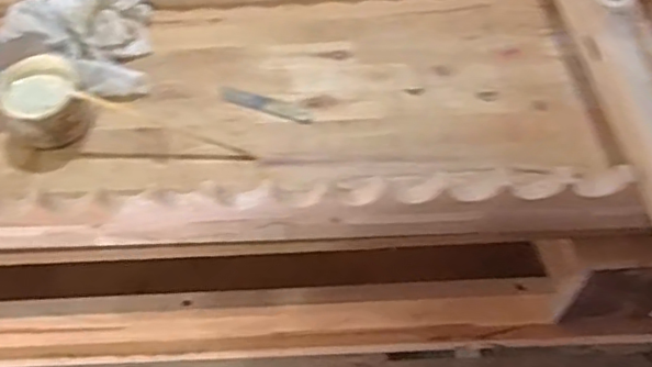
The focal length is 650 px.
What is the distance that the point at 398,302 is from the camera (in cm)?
68.6

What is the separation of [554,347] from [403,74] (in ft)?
1.083

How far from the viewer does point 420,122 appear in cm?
66.4

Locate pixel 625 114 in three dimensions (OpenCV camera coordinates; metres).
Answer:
(0.253, -0.058, 0.592)

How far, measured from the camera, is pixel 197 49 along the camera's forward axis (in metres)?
0.729

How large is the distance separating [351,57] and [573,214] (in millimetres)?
278

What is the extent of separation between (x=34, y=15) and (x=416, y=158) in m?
0.451

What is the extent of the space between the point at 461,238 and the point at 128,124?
1.132 feet

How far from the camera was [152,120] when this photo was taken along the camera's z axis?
25.43 inches

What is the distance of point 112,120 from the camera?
642 mm

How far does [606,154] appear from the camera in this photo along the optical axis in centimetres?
62.7

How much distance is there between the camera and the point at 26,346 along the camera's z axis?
2.166ft

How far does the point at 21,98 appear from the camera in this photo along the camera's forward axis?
58.5 centimetres

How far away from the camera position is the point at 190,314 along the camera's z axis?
0.659 metres

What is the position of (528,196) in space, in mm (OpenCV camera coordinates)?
(166, 11, 564)

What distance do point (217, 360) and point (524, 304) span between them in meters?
0.330

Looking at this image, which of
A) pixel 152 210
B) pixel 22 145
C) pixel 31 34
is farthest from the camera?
pixel 31 34

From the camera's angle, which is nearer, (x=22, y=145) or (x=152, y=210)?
(x=152, y=210)

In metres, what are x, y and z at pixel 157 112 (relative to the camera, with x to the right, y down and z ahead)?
(-0.175, -0.073, 0.653)

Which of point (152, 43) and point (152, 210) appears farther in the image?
point (152, 43)

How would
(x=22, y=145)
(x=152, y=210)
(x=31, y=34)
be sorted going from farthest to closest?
1. (x=31, y=34)
2. (x=22, y=145)
3. (x=152, y=210)

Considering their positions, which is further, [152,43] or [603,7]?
[152,43]

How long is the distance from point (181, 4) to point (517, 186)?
0.438 metres
